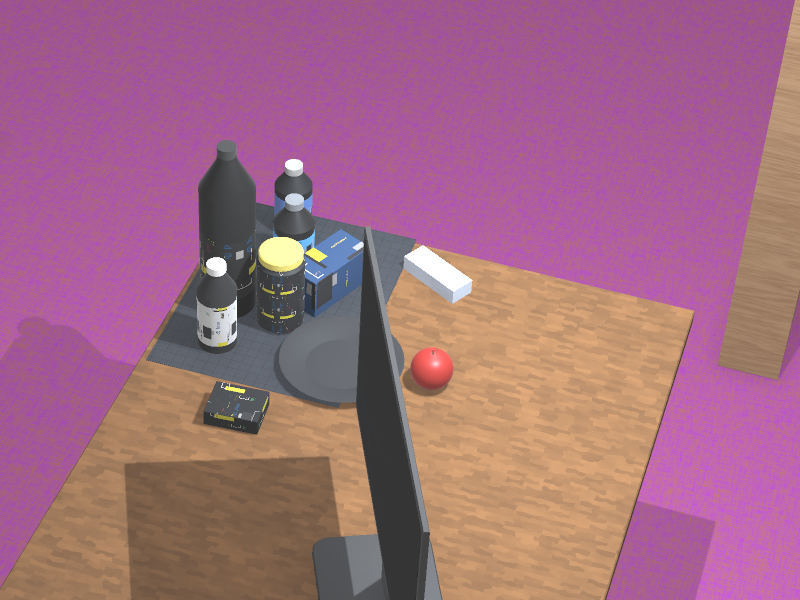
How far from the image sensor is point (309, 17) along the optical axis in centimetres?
533.0

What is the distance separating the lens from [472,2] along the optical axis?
5.42 meters

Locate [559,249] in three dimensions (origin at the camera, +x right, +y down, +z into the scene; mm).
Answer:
(368, -116, 4674)

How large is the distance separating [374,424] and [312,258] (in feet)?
1.86

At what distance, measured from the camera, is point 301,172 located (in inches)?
129.85

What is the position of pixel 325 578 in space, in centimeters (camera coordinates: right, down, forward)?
(-10.3, 38.6, 281.1)

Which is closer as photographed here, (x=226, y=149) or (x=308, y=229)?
(x=226, y=149)

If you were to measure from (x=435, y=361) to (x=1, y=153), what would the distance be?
2077 millimetres

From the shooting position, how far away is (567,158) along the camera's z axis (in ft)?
16.18

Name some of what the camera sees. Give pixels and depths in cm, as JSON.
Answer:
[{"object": "jar", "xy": [280, 285], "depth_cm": 311.7}, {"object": "box", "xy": [236, 407], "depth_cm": 302.7}]

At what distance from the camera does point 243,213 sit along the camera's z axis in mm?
3079

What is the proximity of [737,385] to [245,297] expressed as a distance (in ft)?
5.02

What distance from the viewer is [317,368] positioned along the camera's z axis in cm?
313.1

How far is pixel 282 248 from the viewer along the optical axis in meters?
3.12

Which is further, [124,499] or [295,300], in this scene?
[295,300]

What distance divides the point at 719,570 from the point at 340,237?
119.2 centimetres

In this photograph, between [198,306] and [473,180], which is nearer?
[198,306]

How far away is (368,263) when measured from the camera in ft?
8.79
